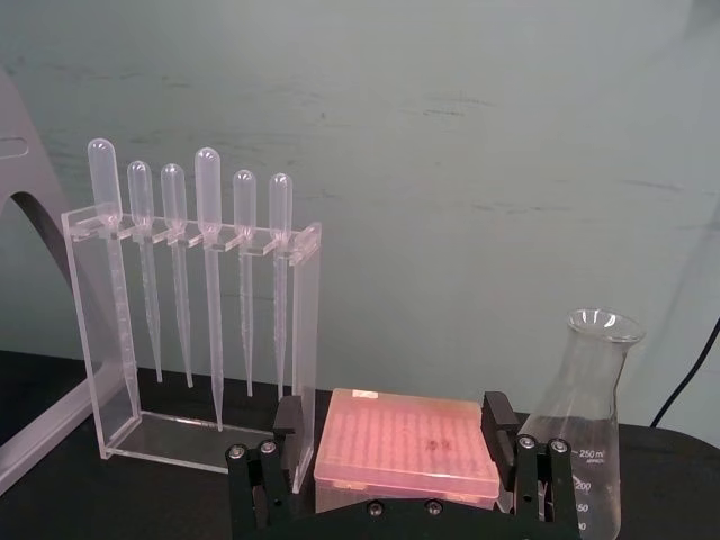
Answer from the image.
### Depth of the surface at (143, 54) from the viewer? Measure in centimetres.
62.3 centimetres

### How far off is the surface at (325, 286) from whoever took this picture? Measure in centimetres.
69.6 centimetres

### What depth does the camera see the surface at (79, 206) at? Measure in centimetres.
70.7 centimetres

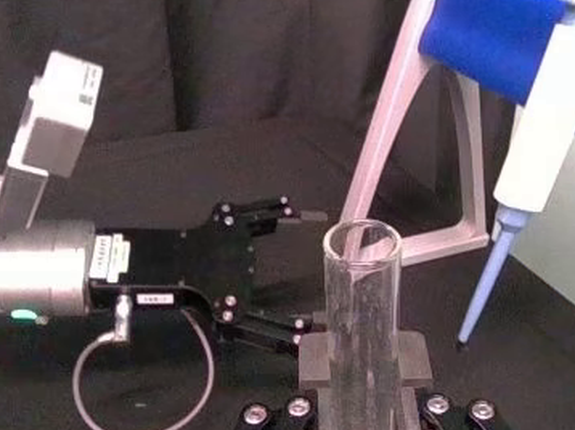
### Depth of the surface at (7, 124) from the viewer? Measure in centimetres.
73.4 centimetres

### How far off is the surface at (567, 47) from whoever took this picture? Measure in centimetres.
31.2 centimetres

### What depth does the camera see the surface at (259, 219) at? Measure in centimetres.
42.6 centimetres

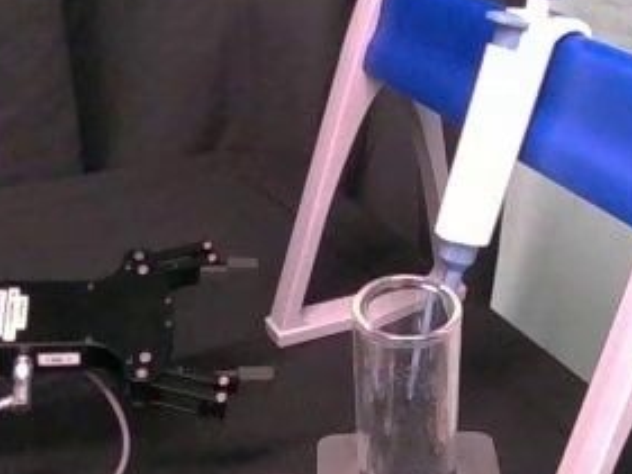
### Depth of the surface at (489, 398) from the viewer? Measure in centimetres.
61.5 centimetres

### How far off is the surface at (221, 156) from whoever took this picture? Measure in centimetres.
94.7 centimetres

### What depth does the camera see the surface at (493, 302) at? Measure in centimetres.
120.6 centimetres

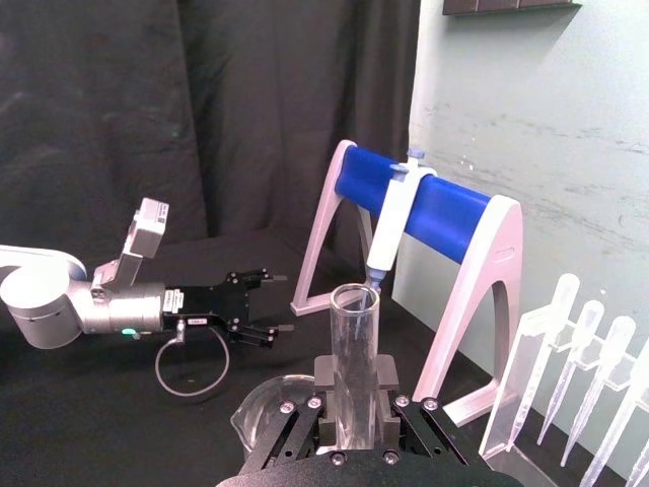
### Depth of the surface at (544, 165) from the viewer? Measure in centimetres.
71.8 centimetres

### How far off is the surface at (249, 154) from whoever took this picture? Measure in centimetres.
86.7 centimetres

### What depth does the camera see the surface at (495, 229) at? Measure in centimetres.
35.2 centimetres

